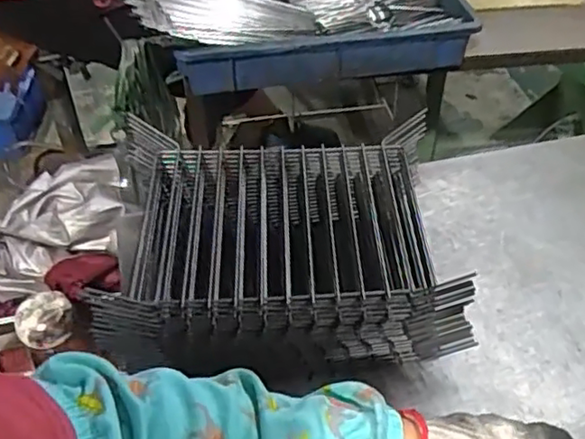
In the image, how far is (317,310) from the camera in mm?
518

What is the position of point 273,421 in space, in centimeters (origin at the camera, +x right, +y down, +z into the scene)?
(-1.2, 12.6, 40.4)

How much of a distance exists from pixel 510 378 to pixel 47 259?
0.552m

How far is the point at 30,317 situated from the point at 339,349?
390 millimetres

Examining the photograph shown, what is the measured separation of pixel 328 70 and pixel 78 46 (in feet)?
2.104

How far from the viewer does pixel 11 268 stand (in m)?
0.799

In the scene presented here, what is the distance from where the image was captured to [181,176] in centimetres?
65.9

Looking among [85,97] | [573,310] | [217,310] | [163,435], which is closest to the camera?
[163,435]

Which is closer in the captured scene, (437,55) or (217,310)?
(217,310)

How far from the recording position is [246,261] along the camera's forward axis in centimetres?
73.2

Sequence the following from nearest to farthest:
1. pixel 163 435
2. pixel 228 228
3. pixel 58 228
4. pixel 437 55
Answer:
pixel 163 435 → pixel 228 228 → pixel 58 228 → pixel 437 55

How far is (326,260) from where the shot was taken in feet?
2.395

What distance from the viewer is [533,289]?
0.645m

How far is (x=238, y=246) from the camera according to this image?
72.1cm

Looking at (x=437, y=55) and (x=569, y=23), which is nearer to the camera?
(x=437, y=55)

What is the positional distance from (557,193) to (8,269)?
0.668 meters

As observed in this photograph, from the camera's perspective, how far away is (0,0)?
1291mm

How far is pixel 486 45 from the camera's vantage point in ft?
3.238

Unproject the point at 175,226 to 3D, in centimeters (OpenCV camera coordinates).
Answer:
(-12.6, 0.7, 70.3)

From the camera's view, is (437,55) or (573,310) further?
(437,55)

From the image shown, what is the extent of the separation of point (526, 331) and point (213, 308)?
0.308 metres

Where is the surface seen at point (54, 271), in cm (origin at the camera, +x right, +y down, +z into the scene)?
(-28.0, 6.1, 78.3)

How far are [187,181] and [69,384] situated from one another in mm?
318
